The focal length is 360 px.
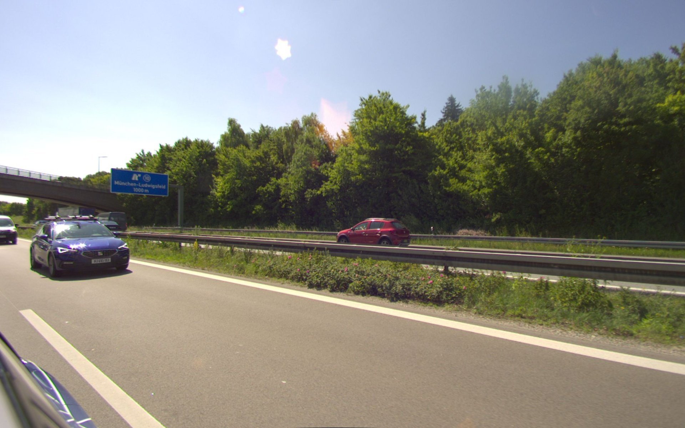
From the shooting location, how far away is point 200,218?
56657 millimetres

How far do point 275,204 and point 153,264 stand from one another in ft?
110

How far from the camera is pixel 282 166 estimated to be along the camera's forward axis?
52246 millimetres

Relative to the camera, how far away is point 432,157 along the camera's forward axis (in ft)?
118

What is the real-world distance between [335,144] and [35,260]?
1572 inches

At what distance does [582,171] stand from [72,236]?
91.2 ft

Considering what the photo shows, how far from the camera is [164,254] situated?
47.1 ft

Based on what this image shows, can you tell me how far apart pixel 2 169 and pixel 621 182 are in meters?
72.1

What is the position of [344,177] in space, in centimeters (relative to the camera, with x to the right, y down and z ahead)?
(77, -374, 3841)

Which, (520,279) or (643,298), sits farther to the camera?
(520,279)

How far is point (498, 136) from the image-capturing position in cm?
2740

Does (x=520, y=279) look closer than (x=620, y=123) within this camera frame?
Yes

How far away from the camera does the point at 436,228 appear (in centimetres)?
1555

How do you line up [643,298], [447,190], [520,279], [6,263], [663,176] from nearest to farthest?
1. [643,298]
2. [520,279]
3. [6,263]
4. [663,176]
5. [447,190]

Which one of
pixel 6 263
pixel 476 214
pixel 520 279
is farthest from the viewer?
pixel 476 214

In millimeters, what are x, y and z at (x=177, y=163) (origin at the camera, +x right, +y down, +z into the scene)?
(-27450, -8216, 61152)

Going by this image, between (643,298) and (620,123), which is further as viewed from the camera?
(620,123)

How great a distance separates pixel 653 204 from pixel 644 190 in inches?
57.4

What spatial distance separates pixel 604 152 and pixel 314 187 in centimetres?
2758

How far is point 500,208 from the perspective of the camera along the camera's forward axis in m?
27.8

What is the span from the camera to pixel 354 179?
3509cm

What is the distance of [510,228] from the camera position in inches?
1068

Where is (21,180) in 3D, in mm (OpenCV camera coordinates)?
(-47678, -4763, 53693)
